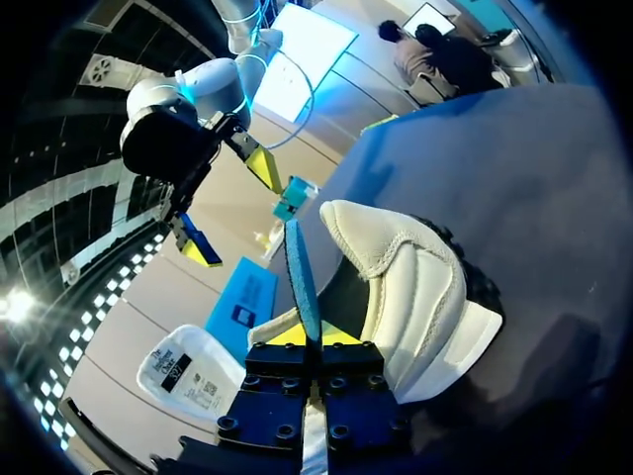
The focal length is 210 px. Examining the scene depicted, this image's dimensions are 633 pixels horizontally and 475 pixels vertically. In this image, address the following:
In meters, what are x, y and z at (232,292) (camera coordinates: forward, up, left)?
(0.495, -0.127, 0.208)

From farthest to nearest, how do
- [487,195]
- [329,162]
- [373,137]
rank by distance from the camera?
1. [329,162]
2. [373,137]
3. [487,195]

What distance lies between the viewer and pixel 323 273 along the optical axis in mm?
383

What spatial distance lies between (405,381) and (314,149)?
226.1cm

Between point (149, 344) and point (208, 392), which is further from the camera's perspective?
point (149, 344)

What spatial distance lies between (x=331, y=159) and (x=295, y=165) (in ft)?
1.326

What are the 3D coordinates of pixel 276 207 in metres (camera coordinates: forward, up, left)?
(1.630, 0.279, 0.303)

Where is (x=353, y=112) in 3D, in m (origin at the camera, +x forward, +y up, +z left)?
(1.738, 1.270, -0.380)

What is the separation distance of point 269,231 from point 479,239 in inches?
101.76

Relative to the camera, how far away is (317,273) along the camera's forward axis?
1.341 feet

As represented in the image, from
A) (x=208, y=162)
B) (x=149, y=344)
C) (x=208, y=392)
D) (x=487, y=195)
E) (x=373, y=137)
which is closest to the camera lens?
(x=208, y=392)

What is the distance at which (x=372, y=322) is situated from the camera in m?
0.083

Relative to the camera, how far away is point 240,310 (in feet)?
1.513

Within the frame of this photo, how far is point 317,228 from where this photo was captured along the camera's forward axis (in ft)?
1.959

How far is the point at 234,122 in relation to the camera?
164mm

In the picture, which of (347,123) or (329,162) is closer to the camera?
(347,123)

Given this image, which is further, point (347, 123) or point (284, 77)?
point (347, 123)

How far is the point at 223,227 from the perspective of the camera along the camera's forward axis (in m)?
2.626

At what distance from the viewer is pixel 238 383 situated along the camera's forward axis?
124 mm

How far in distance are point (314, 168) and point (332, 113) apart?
2.141 feet

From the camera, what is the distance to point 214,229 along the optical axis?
2537mm

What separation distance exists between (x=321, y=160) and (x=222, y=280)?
1828mm

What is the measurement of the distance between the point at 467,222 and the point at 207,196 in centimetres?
275.0
